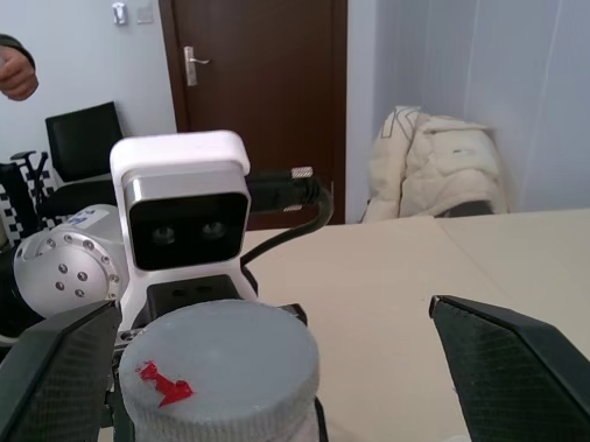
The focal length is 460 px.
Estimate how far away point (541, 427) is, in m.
0.066
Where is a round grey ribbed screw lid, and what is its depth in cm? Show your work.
Position in the image: (245, 356)
Endpoints: (120, 375), (318, 375)
Span in the image = 318 - 120 = 198 px
Physical span: about 4.3 cm
Depth = focal length * physical span / span in the image = 460 * 4.3 / 198 = 10.0 cm
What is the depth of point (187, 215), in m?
0.151
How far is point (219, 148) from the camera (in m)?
0.154
